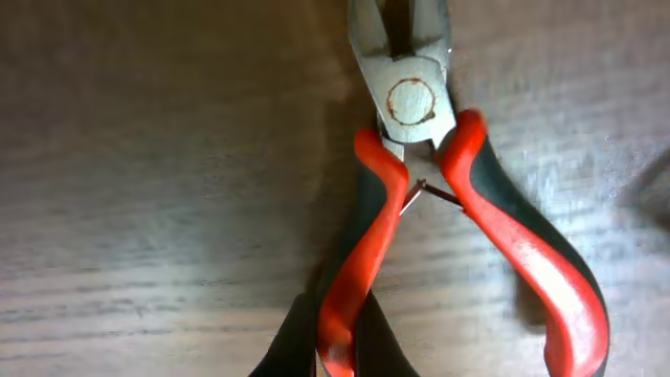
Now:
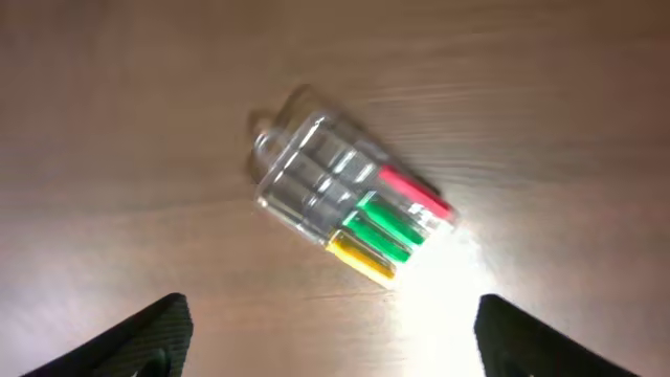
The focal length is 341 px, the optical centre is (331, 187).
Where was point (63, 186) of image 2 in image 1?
[151, 268]
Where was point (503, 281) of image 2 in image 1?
out of view
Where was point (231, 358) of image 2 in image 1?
out of view
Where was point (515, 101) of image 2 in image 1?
out of view
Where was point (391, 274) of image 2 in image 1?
out of view
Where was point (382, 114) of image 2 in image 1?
out of view
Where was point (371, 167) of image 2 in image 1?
out of view
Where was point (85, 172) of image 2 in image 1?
[193, 236]
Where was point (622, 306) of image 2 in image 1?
out of view
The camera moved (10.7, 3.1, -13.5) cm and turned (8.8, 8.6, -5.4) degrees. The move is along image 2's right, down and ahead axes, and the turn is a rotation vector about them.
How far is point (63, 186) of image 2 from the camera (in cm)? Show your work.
Same point in image 1: (151, 268)
Lens distortion: small
Corrected for the turn = (151, 268) rotated by (-8.8, -8.6, 5.4) degrees = (57, 315)
Parallax in y = 315 - 186 = 129 px
Pixels from centre = 315 - 187 = 128 px
Depth = (focal length * move down - pixels from centre * move ahead) / parallax = (341 * 3.1 - 128 * (-13.5)) / 129 = (1057.1 - (-1728)) / 129 = 2785.1 / 129 = 21.6 cm
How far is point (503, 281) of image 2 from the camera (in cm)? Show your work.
Same point in image 1: out of view, so can't triangulate
Depth by eye ≈ 25.3 cm
